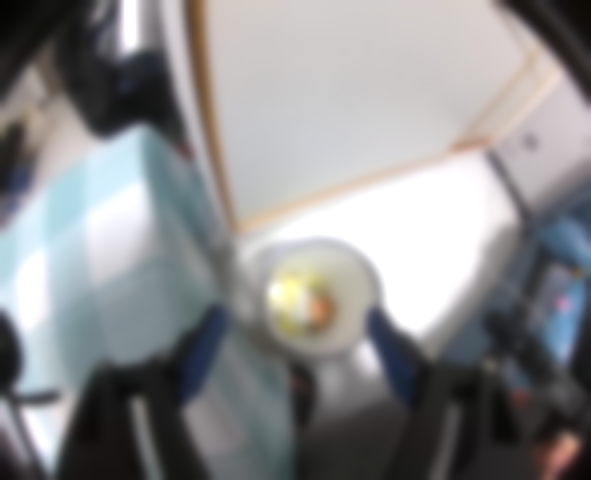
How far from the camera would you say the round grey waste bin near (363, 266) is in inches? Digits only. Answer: 15
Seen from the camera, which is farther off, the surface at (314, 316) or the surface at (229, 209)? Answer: surface at (314, 316)
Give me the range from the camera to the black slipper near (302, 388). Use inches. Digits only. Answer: 18
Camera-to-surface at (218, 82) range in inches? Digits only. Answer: 6
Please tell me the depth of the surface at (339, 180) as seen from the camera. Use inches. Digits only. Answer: 19
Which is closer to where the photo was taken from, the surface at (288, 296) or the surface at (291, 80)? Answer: surface at (291, 80)
